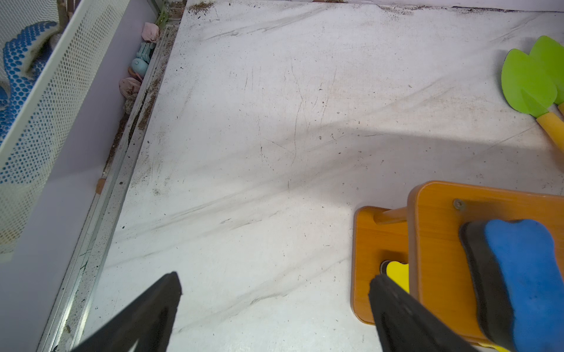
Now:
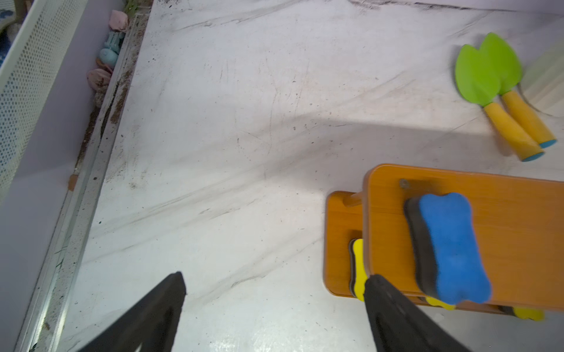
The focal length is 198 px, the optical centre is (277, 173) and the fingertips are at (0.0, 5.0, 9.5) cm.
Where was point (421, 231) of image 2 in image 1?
[487, 264]
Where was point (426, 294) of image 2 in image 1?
[496, 344]
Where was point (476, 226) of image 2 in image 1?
[558, 261]
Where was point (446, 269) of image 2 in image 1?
[525, 315]
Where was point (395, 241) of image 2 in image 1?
[451, 273]
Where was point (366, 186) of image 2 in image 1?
[413, 206]
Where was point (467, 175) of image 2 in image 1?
[541, 198]
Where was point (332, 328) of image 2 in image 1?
out of view
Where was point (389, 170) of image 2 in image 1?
[440, 188]
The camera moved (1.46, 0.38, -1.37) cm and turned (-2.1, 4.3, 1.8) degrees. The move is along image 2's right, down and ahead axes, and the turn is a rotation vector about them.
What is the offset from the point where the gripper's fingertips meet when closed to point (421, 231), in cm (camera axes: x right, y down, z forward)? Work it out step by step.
In image 1: (487, 264)
Lens distortion: small
Corrected for the turn = (487, 264) rotated by (2.1, -4.3, -1.8) degrees = (457, 243)
Disparity in x = 457 - 421 = 36 px
Pixels from centre = 457 - 277 = 180 px
Depth = (focal length × move right - pixels from centre × move ahead) / disparity = (198 × 1.46 - 180 × (-1.37)) / 36 = (289.08 - (-246.6)) / 36 = 535.68 / 36 = 14.9 cm
Right of the camera ≈ 10.9 cm
Down from the camera ≈ 4.1 cm
Offset = (right, down, depth) - fingertips = (10.9, 4.1, 14.9) - (0.0, 5.0, 9.5) = (10.9, -0.9, 5.4) cm
Between the fingers? no
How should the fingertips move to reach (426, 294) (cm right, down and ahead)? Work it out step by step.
In image 1: (496, 344)
Lens distortion: small
Corrected for the turn = (496, 344) rotated by (2.1, -4.3, -1.8) degrees = (465, 314)
Disparity in x = 465 - 426 = 39 px
Pixels from centre = 465 - 277 = 188 px
Depth = (focal length × move right - pixels from centre × move ahead) / disparity = (198 × 1.46 - 188 × (-1.37)) / 39 = (289.08 - (-257.56)) / 39 = 546.64 / 39 = 14.0 cm
Right of the camera ≈ 10.6 cm
Down from the camera ≈ 8.1 cm
Offset = (right, down, depth) - fingertips = (10.6, 8.1, 14.0) - (0.0, 5.0, 9.5) = (10.6, 3.1, 4.5) cm
Between the fingers? no
